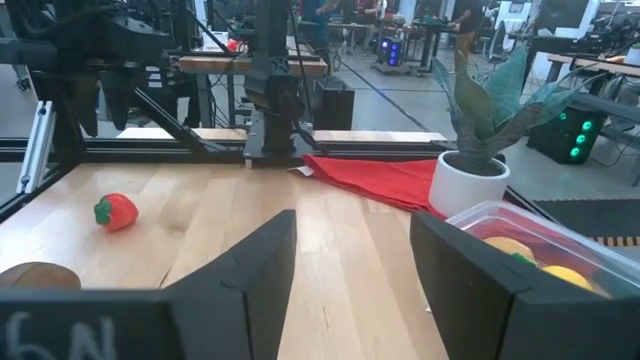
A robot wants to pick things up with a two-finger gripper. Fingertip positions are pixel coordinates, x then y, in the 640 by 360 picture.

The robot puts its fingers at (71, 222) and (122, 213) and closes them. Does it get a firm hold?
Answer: No

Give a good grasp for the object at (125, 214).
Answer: [[83, 232], [151, 207]]

